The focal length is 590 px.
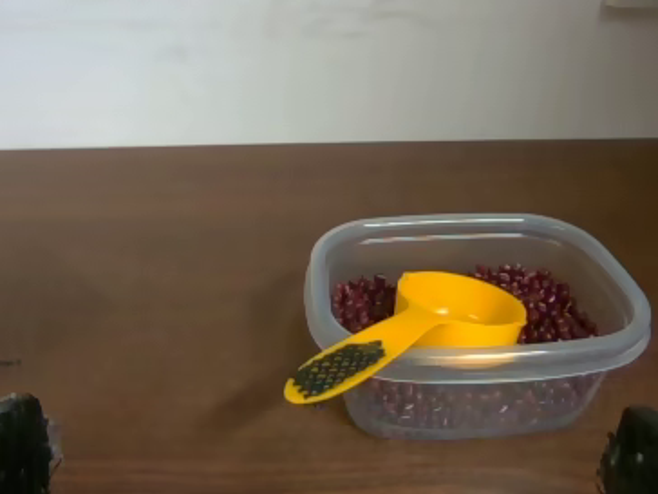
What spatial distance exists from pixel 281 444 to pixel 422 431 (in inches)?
2.80

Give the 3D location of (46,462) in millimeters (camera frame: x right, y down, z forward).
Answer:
(-46, 35, 98)

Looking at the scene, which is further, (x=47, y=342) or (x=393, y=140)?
(x=393, y=140)

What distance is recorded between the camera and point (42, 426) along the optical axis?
0.317ft

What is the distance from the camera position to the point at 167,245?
45.6 centimetres

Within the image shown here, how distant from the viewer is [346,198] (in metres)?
0.520

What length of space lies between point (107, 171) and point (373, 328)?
0.403 metres

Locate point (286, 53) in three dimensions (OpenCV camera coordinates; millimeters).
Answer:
(-42, -191, 571)

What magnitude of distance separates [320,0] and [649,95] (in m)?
0.368

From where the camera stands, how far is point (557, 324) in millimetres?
314

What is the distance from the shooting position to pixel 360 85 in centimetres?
59.5

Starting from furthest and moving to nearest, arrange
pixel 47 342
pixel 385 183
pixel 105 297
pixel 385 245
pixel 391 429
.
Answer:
pixel 385 183 → pixel 105 297 → pixel 47 342 → pixel 385 245 → pixel 391 429

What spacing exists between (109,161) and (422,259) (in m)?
0.373

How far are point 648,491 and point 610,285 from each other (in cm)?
23.3

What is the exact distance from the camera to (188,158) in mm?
590

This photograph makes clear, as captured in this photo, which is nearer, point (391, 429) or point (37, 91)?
point (391, 429)

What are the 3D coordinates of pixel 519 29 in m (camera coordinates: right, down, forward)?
(0.191, -0.217, 0.572)

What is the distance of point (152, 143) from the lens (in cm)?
61.5

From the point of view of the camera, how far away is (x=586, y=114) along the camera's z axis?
0.627 metres

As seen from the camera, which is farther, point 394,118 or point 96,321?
point 394,118

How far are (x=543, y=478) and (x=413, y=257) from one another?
13.1 centimetres

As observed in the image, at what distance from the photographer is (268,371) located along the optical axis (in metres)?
0.344

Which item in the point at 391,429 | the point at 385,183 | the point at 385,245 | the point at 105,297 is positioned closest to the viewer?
the point at 391,429
